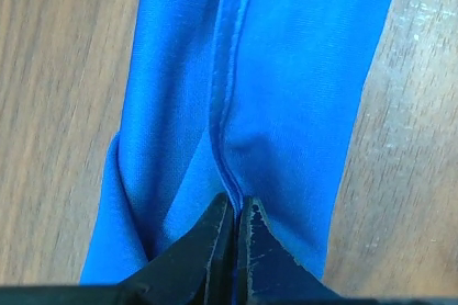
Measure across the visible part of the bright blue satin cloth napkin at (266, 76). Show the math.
Actual size ≈ 7.8 cm
Edge pixels: (133, 51), (359, 95)
Size in the image = √((359 - 133)² + (95 - 51)²) = 230 px
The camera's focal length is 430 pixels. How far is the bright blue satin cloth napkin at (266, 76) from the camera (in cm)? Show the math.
Distance from the camera = focal length × actual size / size in the image = 430 × 7.8 / 230 = 14.6 cm
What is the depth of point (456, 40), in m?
0.150
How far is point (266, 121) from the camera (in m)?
0.143
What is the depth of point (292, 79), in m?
0.142
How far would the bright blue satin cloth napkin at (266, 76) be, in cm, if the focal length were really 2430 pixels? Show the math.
Distance from the camera = focal length × actual size / size in the image = 2430 × 7.8 / 230 = 82.4 cm
